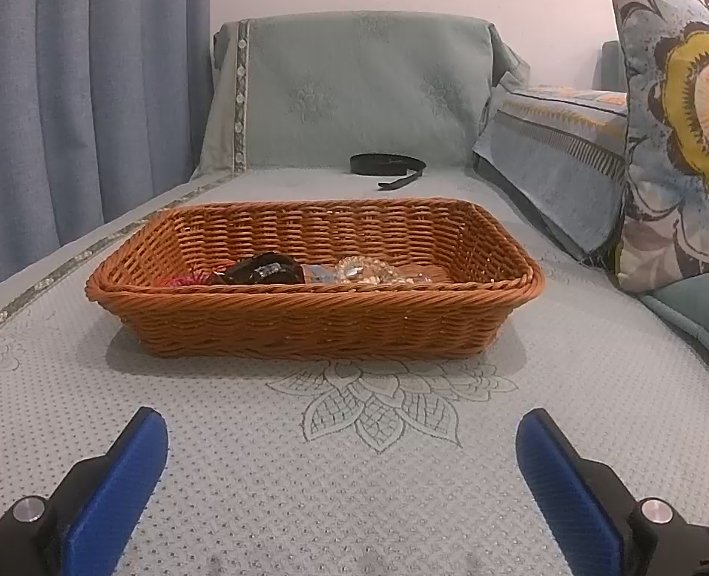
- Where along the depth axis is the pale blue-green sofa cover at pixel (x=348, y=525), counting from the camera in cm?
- The distance between the camera and the pale blue-green sofa cover at pixel (x=348, y=525) comes out to 17.6cm.
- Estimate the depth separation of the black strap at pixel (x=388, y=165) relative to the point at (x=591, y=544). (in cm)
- The distance from the camera to the black strap at pixel (x=388, y=165) minus the distance to the point at (x=591, y=544) comes out to 100.4cm.
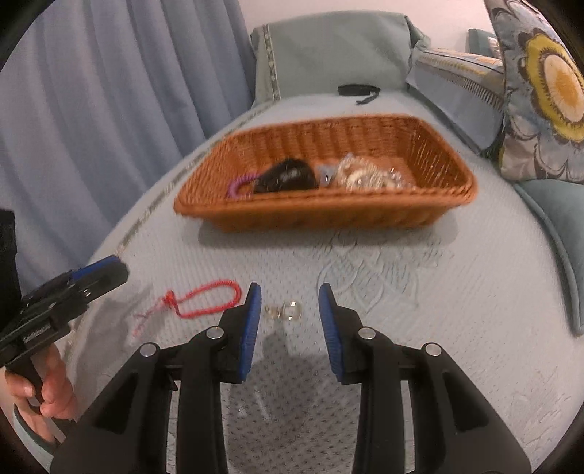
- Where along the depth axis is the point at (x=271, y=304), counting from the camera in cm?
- The distance between the camera and the point at (x=271, y=304) comes out to 17.7cm.
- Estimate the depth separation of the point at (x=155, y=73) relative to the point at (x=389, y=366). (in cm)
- The distance from the camera to the point at (x=155, y=73) minus the distance to the point at (x=389, y=366) comes out to 43.6cm.
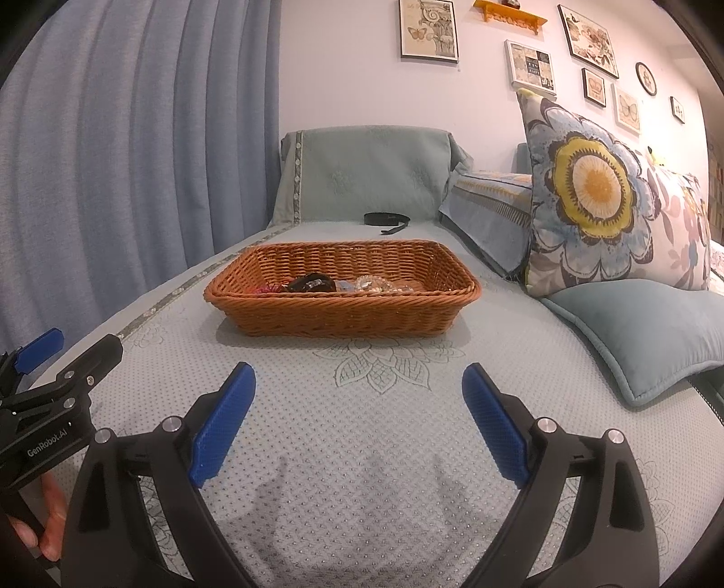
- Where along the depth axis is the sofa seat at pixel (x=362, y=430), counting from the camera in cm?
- The distance between the camera and the sofa seat at pixel (x=362, y=430) comes out to 18.5cm.
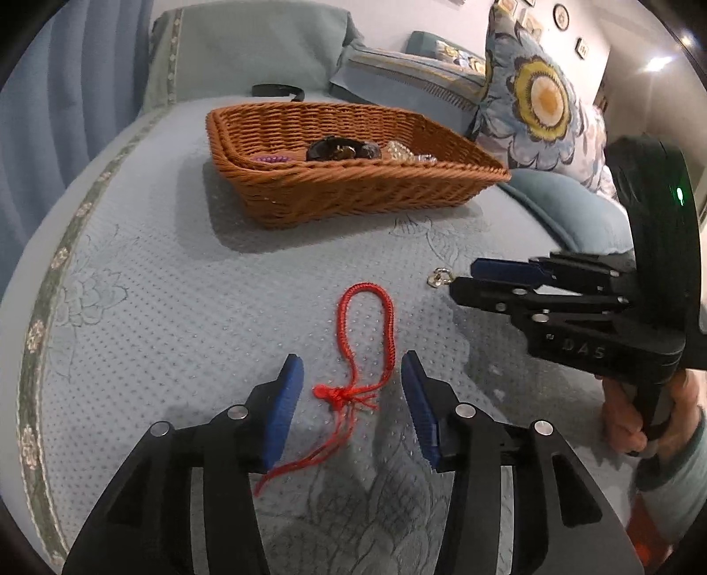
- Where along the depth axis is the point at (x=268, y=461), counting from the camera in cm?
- The distance between the camera and the point at (x=268, y=461) comes out to 6.5cm.
